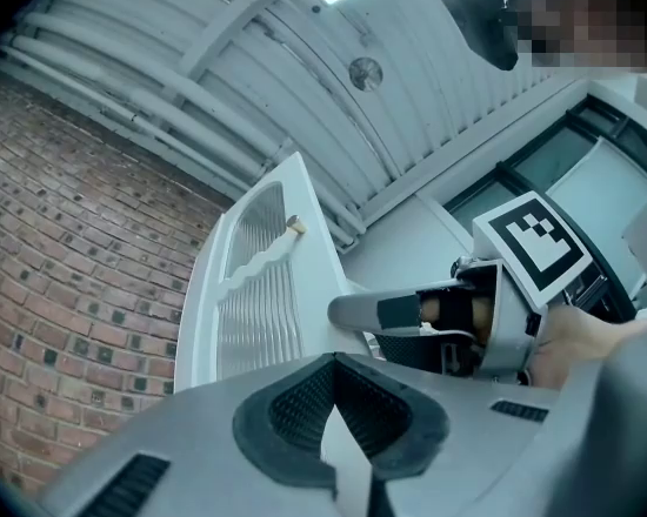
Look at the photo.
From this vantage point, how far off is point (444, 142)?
1372 millimetres
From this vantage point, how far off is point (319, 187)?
1140 millimetres
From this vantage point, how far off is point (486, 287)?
80 millimetres
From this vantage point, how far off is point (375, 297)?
115 millimetres
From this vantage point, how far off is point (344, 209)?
1316 millimetres
